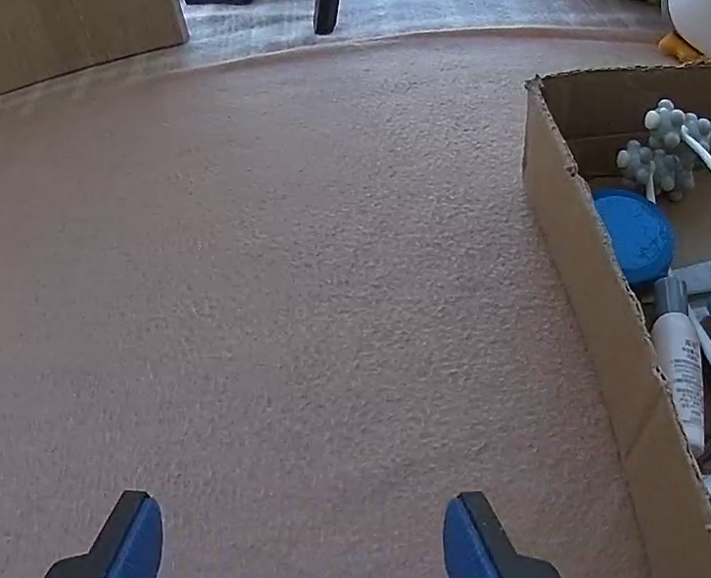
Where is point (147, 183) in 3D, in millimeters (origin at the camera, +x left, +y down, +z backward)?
(121, -64, -338)

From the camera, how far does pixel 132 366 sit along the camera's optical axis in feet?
0.853

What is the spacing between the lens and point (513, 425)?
0.223 m

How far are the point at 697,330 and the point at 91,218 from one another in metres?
0.317

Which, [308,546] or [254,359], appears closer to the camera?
[308,546]

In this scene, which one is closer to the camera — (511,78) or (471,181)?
(471,181)

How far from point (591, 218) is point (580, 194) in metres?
0.012

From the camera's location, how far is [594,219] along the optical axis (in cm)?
19.7

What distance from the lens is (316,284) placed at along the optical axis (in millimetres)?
275

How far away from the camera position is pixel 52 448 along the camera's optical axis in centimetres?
23.9

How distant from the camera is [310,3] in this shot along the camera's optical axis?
1.501 ft

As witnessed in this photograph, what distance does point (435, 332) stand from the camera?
253 mm

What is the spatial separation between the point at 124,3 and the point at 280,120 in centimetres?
19.2

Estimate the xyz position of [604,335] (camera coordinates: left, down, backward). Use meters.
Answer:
(-0.092, 0.015, -0.210)

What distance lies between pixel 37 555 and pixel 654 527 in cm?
23.8

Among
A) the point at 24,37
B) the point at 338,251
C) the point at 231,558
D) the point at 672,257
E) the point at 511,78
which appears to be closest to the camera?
the point at 231,558

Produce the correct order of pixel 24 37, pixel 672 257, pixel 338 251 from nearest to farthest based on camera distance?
pixel 672 257 < pixel 338 251 < pixel 24 37

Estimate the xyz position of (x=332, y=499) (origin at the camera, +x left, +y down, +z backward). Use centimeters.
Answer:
(0.8, 7.7, -21.4)

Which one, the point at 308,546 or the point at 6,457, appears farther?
the point at 6,457

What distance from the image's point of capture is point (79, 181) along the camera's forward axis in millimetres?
351

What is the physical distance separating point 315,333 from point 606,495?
13.7 centimetres

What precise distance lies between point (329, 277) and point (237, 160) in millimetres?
107

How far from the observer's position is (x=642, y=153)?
0.832 ft
